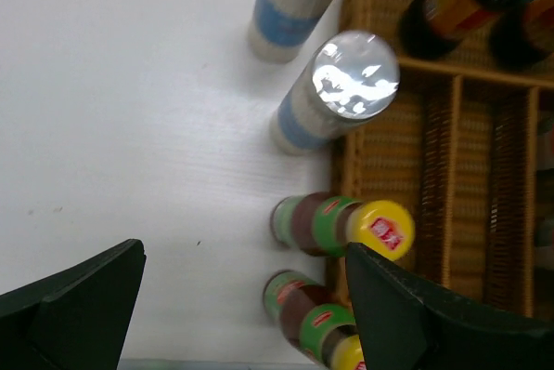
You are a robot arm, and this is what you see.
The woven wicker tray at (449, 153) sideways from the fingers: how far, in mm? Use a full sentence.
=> In the left-right direction, the woven wicker tray at (449, 153) is displaced from the claw by 187 millimeters right.
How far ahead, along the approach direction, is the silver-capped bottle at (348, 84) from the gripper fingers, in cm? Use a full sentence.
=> Ignoring sideways offset, the silver-capped bottle at (348, 84) is ahead of the fingertips along the gripper's axis by 12.5 centimeters.
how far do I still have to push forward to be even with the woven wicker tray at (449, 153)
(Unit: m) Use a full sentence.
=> Moving straight along its axis, the tool tip reaches the level of the woven wicker tray at (449, 153) after 0.175 meters.
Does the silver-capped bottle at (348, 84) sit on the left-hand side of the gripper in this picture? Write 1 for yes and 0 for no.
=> 0
